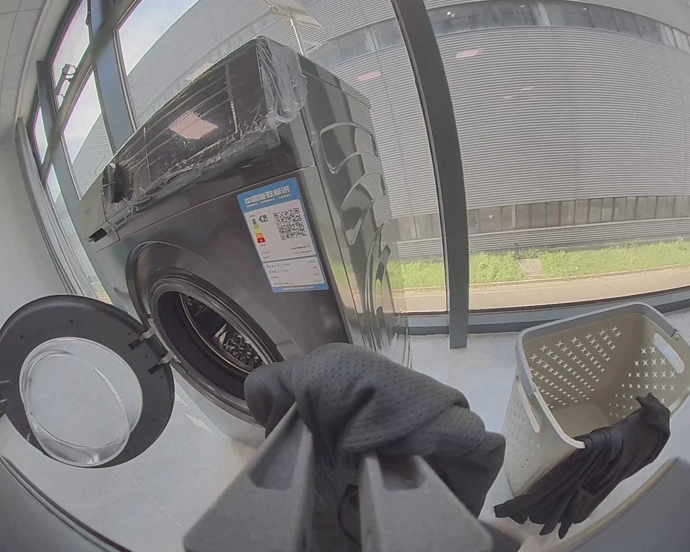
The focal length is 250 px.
Q: how far away is the spot at pixel (202,395) from the camera in this shot
Roughly is fine. Write numbers in words.
A: Five hundred fifty-six millimetres.
Q: Which is farther from the spot the photo was taken from, the spot at pixel (547,373) or the spot at pixel (178,67)?
A: The spot at pixel (178,67).
Q: Find the distance between the spot at pixel (213,162) and the camera. Roughly is fine. Write numbers in words.
A: One hundred ninety-nine millimetres.
Q: For this photo, is the spot at pixel (489,81) or the spot at pixel (330,186) closer to the camera?
A: The spot at pixel (330,186).
Q: Tell me how far into the scene the spot at pixel (244,345) sits, measured from the camera. Roughly is fine. Write numbers in words.
A: Six hundred twenty-six millimetres.
